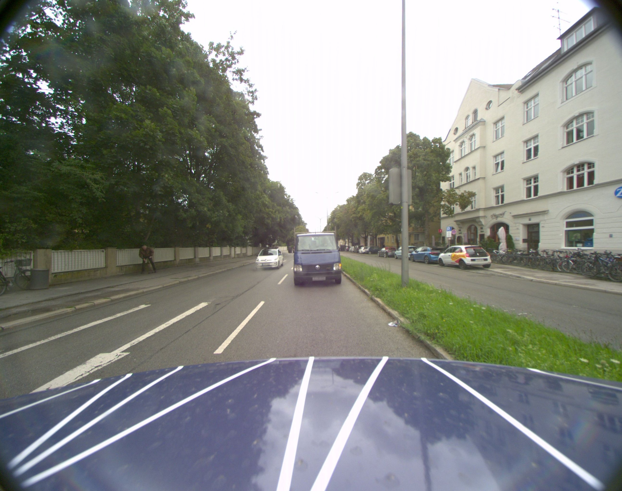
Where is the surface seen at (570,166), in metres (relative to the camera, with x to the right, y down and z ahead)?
(19.58, -6.19, 16.58)

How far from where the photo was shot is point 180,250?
17.4 meters

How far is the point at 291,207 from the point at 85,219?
35.1 metres

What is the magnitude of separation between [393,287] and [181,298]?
23.2 feet

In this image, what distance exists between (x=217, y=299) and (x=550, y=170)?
26360mm

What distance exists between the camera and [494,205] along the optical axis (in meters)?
23.6

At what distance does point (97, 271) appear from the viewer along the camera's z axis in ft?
34.9

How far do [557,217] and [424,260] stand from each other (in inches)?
416

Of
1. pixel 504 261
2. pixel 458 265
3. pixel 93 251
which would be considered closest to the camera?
pixel 93 251

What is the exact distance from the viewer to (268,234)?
50303 mm

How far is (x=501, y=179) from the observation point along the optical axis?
74.3 feet

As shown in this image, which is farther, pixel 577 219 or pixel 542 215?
pixel 542 215

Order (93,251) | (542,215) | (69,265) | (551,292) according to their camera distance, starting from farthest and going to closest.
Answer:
1. (542,215)
2. (93,251)
3. (69,265)
4. (551,292)

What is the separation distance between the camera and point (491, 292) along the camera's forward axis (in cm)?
784

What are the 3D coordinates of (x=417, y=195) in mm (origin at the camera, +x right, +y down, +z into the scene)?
(12767, -6396, 26475)

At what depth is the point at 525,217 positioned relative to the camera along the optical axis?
20041 millimetres

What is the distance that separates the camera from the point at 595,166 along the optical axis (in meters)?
15.1

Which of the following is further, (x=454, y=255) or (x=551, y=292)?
(x=454, y=255)

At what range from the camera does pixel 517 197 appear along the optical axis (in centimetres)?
2094

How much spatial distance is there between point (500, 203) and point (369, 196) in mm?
15844

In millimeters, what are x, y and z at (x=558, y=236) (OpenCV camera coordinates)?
(19626, -866, 17446)

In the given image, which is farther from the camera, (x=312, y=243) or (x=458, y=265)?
(x=458, y=265)

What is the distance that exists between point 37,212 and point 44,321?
5590 millimetres
